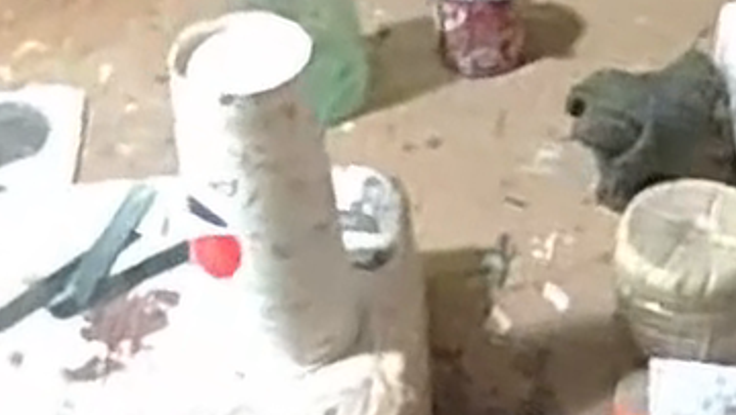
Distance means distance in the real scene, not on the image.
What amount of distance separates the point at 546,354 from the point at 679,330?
0.288 ft

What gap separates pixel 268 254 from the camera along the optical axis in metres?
0.71

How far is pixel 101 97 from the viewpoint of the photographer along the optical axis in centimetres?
115.1

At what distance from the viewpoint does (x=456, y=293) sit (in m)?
0.93

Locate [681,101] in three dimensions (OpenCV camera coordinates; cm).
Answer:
(20.3, -6.9, 94.3)

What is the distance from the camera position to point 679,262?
82.0cm

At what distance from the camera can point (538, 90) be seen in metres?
1.09

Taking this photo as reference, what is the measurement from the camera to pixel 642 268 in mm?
826

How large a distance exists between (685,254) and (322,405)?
227 millimetres

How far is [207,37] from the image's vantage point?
0.70m

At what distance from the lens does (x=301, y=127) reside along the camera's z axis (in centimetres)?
68.2

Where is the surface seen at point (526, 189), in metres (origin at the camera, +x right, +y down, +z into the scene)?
(0.108, -0.013, 1.008)

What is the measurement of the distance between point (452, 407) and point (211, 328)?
0.16 m

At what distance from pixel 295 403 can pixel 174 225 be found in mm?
166

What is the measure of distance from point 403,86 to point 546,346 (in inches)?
11.18

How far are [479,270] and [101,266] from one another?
245 millimetres

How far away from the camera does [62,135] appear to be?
1112 mm

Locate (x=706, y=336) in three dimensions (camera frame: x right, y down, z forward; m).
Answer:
(0.193, 0.074, 0.836)
